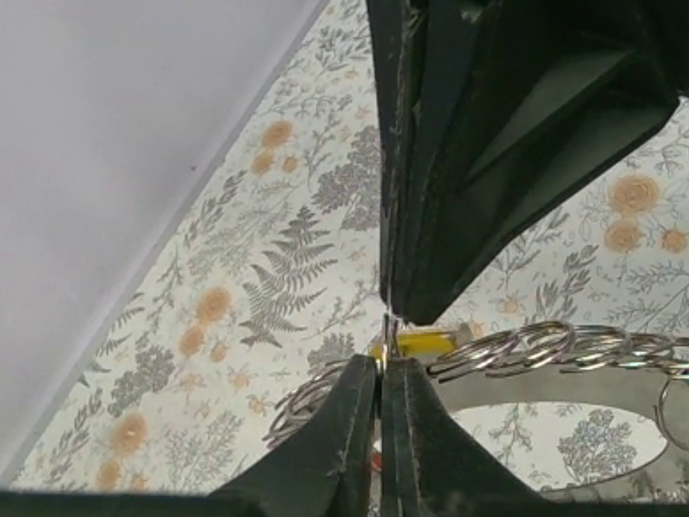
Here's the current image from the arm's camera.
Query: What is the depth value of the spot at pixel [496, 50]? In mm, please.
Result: Roughly 135 millimeters.
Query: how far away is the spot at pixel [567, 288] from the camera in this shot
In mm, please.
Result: 539 millimeters or so.
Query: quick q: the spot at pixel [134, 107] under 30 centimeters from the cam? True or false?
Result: False
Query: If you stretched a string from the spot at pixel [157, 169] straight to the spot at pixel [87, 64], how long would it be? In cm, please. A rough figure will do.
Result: About 14 centimeters, straight-line.
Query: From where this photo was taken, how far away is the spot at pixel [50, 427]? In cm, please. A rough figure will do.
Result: Its depth is about 72 centimeters.
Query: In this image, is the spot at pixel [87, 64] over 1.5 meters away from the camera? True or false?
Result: False
